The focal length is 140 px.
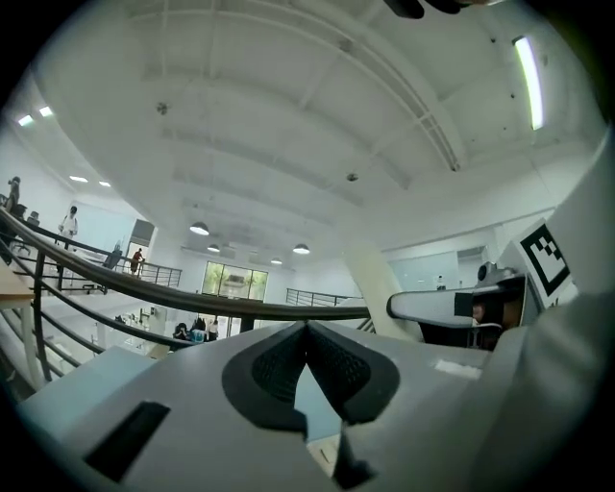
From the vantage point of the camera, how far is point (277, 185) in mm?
4021

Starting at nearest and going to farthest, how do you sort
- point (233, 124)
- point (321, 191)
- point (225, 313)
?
point (225, 313)
point (233, 124)
point (321, 191)

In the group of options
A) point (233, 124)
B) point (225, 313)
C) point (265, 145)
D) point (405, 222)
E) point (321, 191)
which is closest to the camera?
point (225, 313)

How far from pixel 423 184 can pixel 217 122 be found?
4.81 metres

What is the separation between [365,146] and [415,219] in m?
2.13

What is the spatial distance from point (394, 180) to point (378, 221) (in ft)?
4.61

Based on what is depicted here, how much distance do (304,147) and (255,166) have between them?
142.8 cm

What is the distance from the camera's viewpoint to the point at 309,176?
356.9 cm

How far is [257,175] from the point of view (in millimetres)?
3671

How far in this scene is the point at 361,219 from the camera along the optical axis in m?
4.55

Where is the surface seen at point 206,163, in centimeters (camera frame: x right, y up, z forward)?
(-278.0, 223.1, 316.7)

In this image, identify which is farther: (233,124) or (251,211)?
(251,211)

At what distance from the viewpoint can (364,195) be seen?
157.03 inches

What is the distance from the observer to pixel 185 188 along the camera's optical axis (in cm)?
384.5

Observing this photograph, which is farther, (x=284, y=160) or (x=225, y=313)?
(x=284, y=160)

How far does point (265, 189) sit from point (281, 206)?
2.544 ft

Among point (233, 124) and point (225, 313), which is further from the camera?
point (233, 124)

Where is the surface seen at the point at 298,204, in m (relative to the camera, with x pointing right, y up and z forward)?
(-0.326, 1.387, 4.747)

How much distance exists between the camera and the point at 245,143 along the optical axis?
271.2 cm

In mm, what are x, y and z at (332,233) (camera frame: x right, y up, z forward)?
(1003, 481, 6007)

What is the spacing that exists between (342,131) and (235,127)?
2.14m

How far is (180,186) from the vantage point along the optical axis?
3.73 meters

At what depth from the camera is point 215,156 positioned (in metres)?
2.98
